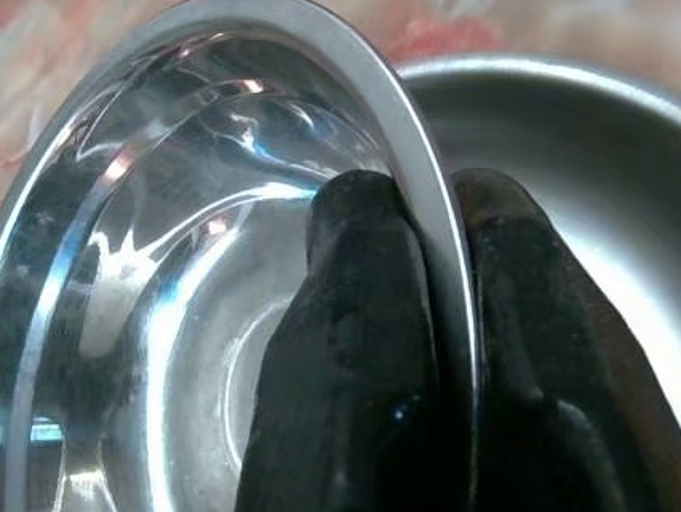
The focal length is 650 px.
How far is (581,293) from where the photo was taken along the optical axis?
0.06 m

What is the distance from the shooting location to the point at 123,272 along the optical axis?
173 millimetres

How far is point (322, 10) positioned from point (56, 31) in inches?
12.84

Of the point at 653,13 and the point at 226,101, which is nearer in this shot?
the point at 226,101

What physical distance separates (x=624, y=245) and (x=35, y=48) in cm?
34.9

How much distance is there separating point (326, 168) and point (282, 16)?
44mm

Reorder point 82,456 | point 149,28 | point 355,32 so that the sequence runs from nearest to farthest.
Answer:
point 355,32, point 149,28, point 82,456

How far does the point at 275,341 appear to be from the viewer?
65 mm

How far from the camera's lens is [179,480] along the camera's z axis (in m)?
0.16

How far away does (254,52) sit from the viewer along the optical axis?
12.0 centimetres

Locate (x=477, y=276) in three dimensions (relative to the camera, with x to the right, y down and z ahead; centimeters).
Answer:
(1.5, 0.2, 6.9)

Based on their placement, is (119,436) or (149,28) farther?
(119,436)

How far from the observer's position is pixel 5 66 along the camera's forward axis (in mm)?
371

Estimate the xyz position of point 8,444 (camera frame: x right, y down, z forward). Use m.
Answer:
(-0.085, 0.048, 0.166)

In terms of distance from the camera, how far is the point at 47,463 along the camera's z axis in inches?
6.59

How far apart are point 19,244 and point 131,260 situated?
1.10 inches

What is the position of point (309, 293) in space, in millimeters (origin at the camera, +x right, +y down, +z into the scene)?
(-3, 4, 66)

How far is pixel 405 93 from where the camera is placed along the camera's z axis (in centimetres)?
8.0

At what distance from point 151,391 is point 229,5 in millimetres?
103

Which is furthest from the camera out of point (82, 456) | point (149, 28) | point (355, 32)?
point (82, 456)

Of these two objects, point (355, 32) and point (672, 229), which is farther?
point (672, 229)

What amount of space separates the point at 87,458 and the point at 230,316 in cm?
5.3

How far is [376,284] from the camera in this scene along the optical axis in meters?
0.06
